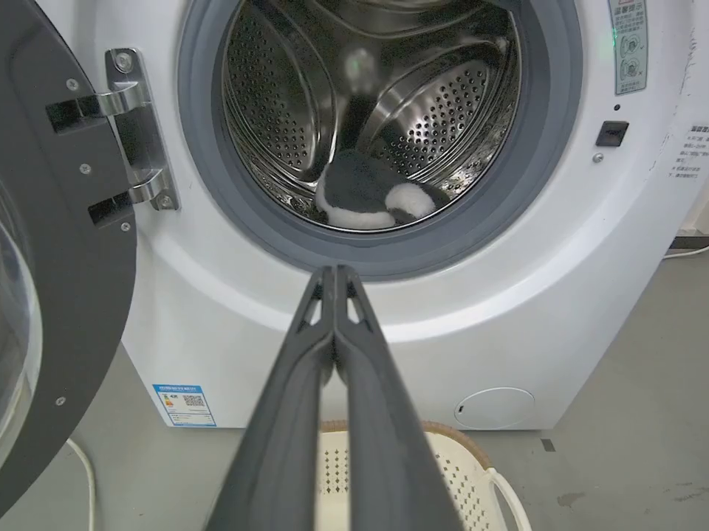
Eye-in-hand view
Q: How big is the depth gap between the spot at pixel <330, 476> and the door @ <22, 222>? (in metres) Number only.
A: 0.234
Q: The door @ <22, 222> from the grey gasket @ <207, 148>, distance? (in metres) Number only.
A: 0.148
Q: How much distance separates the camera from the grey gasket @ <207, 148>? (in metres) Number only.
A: 0.317
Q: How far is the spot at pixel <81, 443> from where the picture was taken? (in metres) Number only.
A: 0.562
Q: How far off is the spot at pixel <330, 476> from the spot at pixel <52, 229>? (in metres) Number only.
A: 0.408
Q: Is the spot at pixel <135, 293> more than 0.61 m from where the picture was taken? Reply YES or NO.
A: NO
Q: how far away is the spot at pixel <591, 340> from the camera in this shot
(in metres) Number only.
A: 0.444
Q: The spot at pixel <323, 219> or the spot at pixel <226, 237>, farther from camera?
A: spot at pixel <323, 219>
